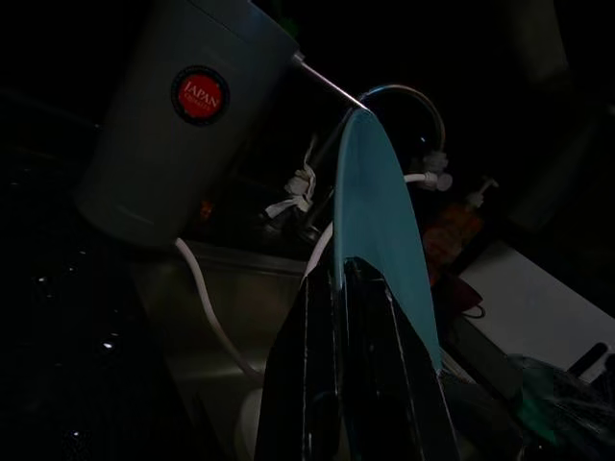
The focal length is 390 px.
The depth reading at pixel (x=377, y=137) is 7.9 inches.
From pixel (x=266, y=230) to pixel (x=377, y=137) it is 16.8 inches.
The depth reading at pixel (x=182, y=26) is 12.0 inches.
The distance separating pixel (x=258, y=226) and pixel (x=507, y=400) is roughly 20.4 inches.
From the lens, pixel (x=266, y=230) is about 24.1 inches away.
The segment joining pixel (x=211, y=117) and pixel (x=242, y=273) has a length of 10.4 inches.
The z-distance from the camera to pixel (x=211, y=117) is 13.2 inches.
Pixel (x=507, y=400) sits 26.2 inches from the camera.
